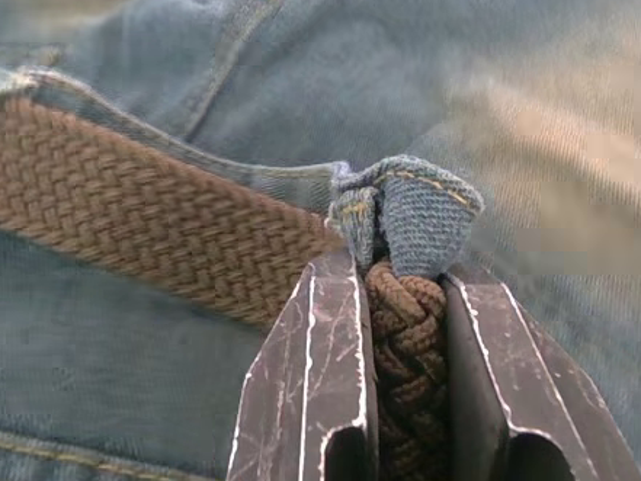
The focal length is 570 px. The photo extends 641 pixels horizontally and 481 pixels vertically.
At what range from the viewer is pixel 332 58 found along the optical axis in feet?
0.650

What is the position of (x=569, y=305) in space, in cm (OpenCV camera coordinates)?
(6.1, 1.6, 13.7)

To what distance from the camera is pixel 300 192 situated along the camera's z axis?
0.418 ft

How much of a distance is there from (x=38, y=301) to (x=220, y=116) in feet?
0.275

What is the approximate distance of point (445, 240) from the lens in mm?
85

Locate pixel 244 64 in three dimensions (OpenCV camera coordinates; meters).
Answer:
(-0.027, -0.063, 0.201)

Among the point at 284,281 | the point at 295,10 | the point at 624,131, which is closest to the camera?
the point at 284,281

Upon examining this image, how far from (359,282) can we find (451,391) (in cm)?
1.9

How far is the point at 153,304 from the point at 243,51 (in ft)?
0.381

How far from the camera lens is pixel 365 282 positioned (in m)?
0.084

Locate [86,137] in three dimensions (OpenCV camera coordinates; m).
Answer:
(-0.049, -0.022, 0.120)

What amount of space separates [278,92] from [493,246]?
8.9 cm

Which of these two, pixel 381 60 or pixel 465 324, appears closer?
pixel 465 324

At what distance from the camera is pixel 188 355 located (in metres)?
0.123

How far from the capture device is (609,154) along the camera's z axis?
15.9 centimetres

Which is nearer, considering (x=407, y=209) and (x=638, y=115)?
(x=407, y=209)

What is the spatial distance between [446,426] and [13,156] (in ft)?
0.334

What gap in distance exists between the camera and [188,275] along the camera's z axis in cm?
11.5

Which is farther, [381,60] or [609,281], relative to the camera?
[381,60]

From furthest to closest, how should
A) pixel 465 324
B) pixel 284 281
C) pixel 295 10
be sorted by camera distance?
pixel 295 10 → pixel 284 281 → pixel 465 324

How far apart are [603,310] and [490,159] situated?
5.5 cm

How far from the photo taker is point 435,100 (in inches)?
7.14

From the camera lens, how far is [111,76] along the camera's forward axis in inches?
8.31
